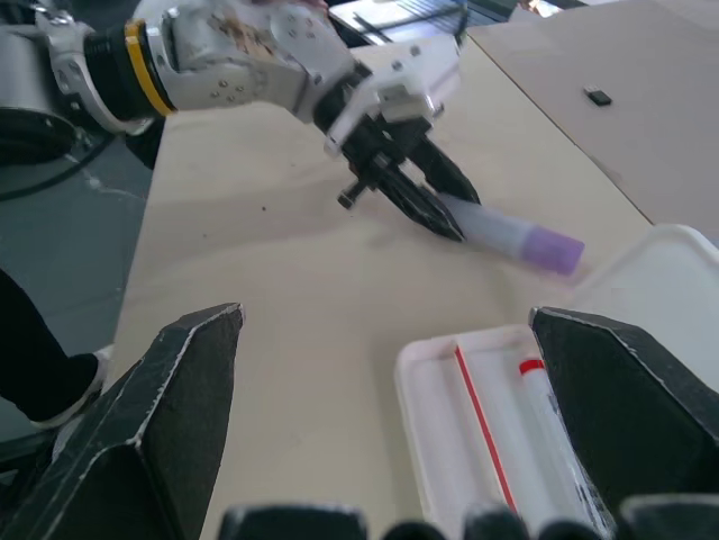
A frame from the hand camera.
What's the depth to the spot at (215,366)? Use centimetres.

8.2 centimetres

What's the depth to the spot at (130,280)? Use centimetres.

32.4 centimetres

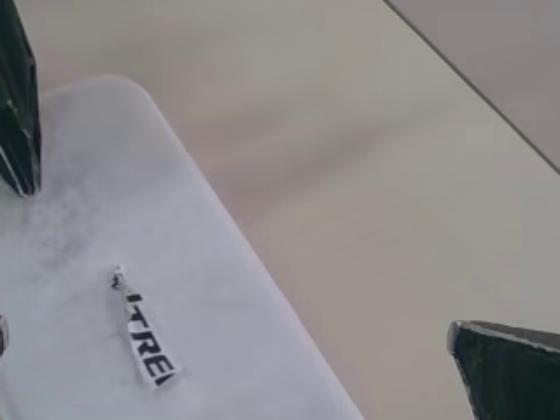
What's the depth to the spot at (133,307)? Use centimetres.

20.9 centimetres

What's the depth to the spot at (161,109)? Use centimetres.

26.6 centimetres

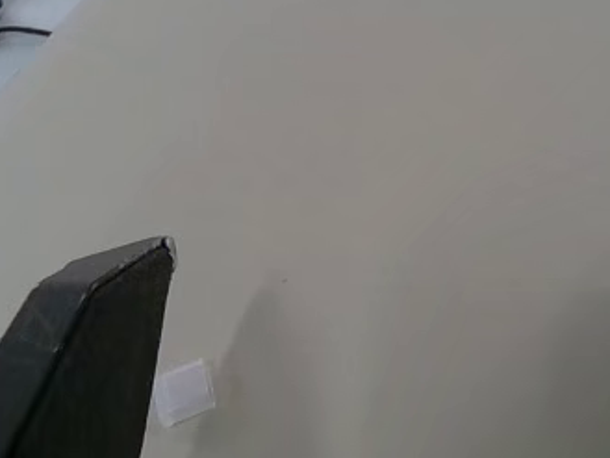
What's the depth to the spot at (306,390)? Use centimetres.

11.8 centimetres

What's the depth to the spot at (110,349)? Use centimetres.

8.0 centimetres

